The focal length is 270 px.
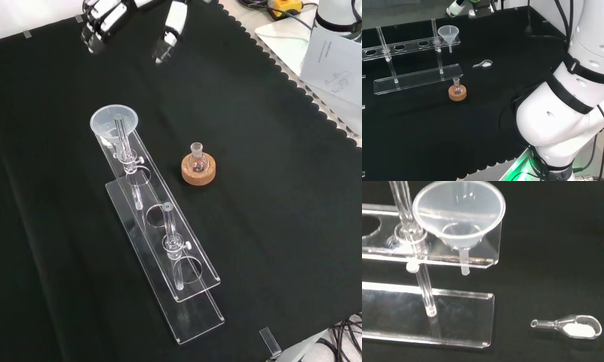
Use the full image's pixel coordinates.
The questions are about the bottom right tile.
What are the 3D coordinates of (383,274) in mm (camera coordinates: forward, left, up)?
(489, 177, -5)

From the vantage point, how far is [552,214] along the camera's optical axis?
608 mm

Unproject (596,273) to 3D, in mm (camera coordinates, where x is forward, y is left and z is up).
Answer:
(503, -209, -3)

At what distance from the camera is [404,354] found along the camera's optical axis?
0.397 meters

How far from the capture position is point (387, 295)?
460mm

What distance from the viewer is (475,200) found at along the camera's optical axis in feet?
0.945

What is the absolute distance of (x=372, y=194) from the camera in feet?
2.105

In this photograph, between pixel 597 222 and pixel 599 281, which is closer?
pixel 599 281

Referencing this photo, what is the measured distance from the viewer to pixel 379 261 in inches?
19.98

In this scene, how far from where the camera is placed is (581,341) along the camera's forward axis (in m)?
0.416

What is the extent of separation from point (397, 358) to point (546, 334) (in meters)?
0.225

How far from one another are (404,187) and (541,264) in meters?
0.319

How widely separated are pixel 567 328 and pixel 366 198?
0.527 m

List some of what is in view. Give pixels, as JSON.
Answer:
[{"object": "clear plastic funnel", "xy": [459, 210]}, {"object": "transparent funnel stand", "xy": [406, 319]}]

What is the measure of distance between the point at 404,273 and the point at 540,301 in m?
0.246

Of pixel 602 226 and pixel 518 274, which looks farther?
pixel 602 226

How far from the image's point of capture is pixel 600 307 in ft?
1.498

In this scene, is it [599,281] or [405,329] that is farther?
[599,281]
